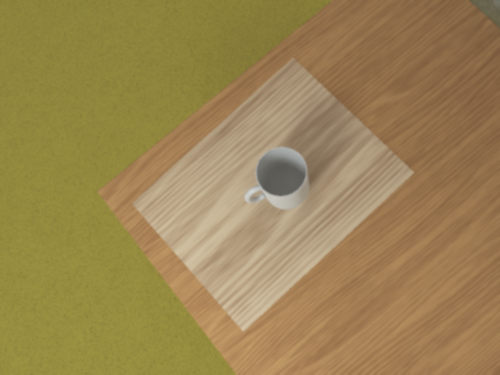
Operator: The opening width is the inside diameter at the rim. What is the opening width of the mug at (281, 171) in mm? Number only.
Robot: 76
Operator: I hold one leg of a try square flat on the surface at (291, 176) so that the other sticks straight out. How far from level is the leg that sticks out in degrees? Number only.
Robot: 90
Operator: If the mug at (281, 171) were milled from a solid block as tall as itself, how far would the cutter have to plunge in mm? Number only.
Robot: 96
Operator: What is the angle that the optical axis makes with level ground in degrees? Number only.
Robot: 74
